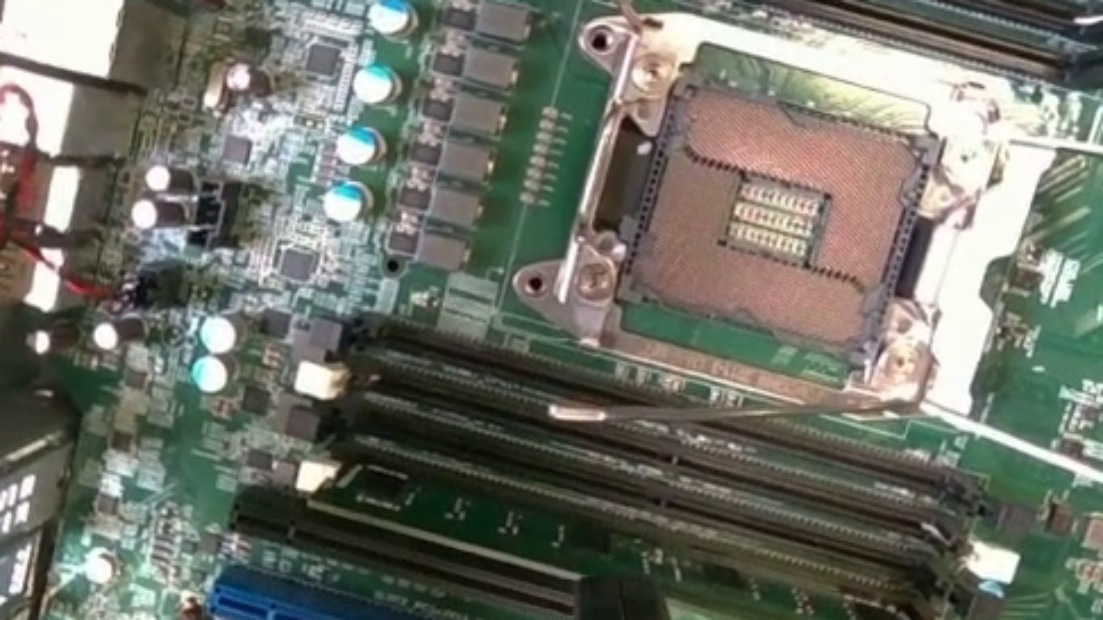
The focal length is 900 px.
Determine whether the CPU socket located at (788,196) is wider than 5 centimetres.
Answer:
Yes.
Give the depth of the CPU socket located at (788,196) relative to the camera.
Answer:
19.8 centimetres or so.
